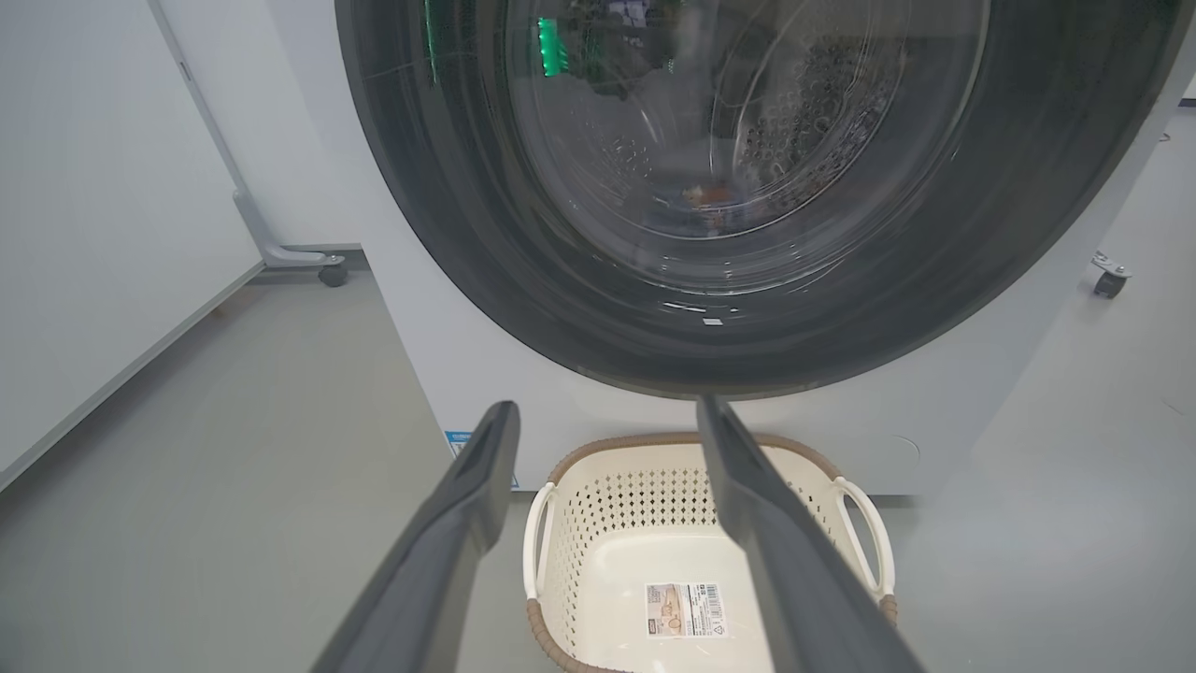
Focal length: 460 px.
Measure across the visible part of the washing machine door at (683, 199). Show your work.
Actual size ≈ 44.2 cm
Edge pixels: (395, 199), (1089, 199)
Size in pixels = 1089 - 395 = 694 px
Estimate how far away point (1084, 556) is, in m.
0.47
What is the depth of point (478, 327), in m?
0.41
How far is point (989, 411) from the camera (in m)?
0.42
